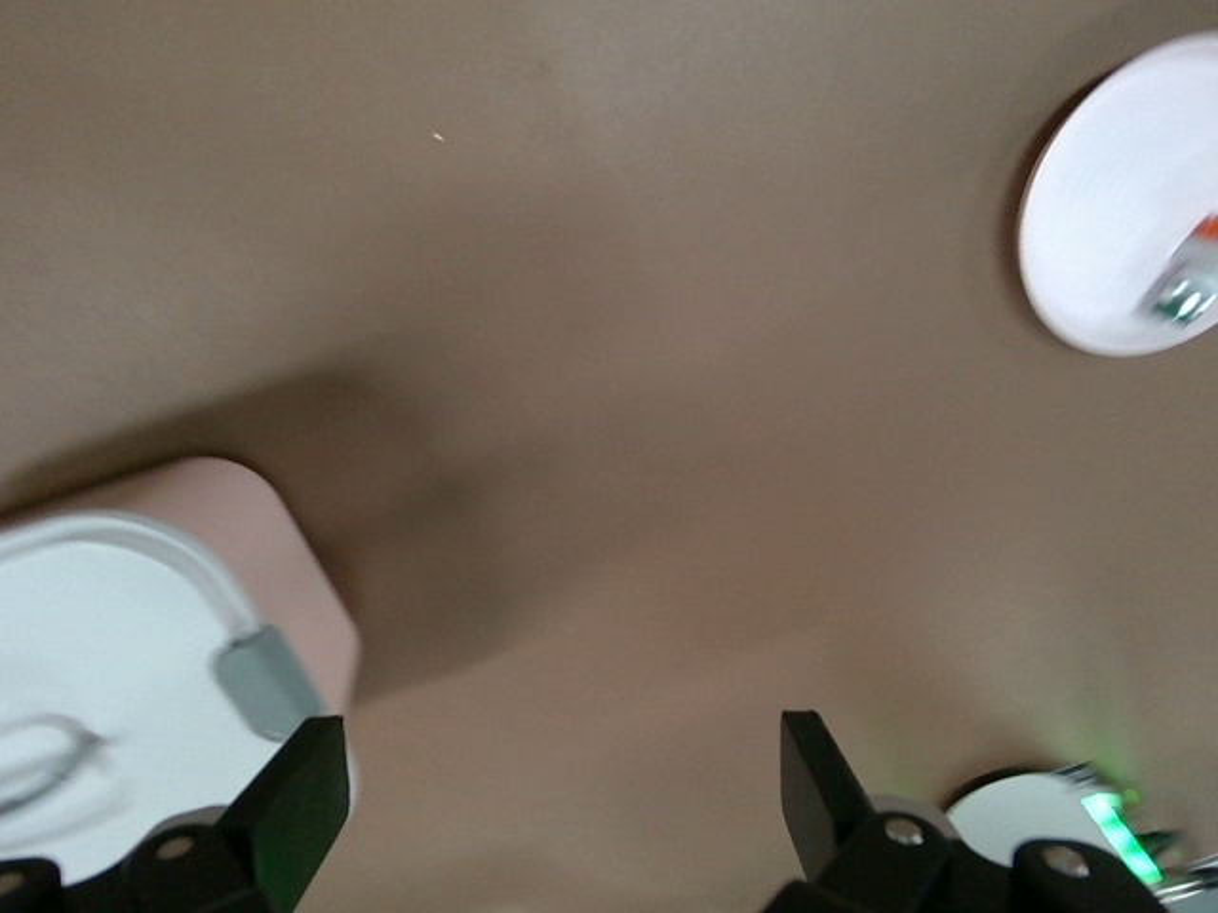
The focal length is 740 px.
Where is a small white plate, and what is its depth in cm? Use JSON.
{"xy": [1123, 185], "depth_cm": 46.0}
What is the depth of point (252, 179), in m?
0.422
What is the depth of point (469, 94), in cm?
41.4
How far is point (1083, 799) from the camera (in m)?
0.663
